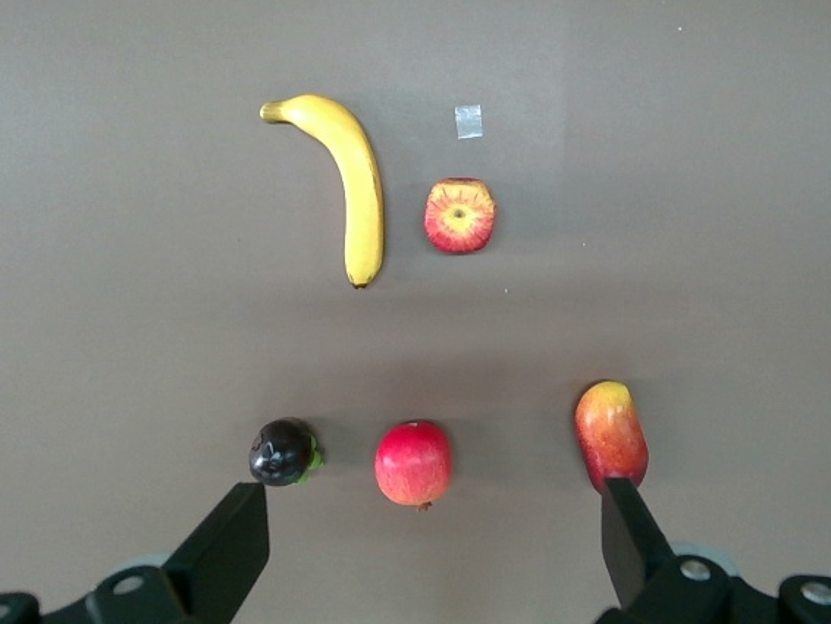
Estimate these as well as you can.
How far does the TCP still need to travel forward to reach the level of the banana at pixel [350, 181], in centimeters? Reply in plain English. Looking down the gripper's axis, the fingertips are behind the banana at pixel [350, 181] by 36 centimeters.
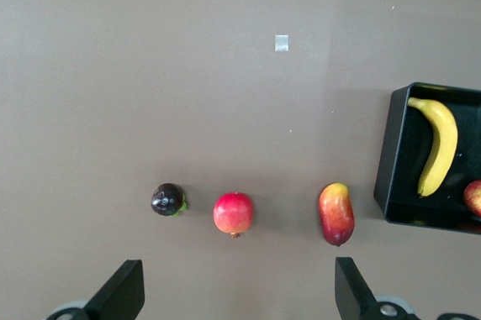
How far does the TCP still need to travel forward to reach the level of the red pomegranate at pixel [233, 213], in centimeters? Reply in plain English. Looking down the gripper's axis, the fingertips are behind the red pomegranate at pixel [233, 213] by 43 centimeters.
